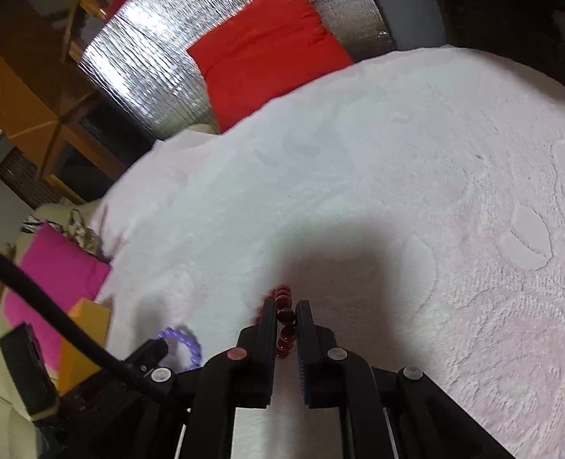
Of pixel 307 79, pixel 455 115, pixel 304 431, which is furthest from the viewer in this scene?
pixel 307 79

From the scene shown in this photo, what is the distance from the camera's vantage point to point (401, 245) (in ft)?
0.527

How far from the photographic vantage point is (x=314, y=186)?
0.791ft

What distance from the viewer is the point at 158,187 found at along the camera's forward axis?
0.510 metres

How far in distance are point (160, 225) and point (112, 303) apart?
188 millimetres

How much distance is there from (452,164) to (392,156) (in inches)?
2.37

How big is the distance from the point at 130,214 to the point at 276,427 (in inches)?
23.35

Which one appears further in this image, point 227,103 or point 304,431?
point 227,103

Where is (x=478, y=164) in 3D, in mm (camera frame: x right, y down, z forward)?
(167, -58, 155)

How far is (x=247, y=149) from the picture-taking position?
0.390m

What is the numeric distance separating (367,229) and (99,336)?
1.467 ft

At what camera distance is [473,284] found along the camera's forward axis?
118 millimetres

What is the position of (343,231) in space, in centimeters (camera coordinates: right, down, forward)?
(4.8, 0.1, 19.3)

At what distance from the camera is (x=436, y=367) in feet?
0.342

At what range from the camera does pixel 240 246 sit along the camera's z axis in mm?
248

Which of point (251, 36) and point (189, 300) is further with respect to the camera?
point (251, 36)

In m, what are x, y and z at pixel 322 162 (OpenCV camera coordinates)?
(0.043, -0.074, 0.259)

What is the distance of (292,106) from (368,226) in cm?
31.2

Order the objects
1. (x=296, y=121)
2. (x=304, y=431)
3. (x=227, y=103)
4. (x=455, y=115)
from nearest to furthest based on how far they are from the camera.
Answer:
1. (x=304, y=431)
2. (x=455, y=115)
3. (x=296, y=121)
4. (x=227, y=103)

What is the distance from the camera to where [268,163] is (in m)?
0.320

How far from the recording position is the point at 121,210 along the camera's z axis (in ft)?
1.821

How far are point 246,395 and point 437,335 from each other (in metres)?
0.116
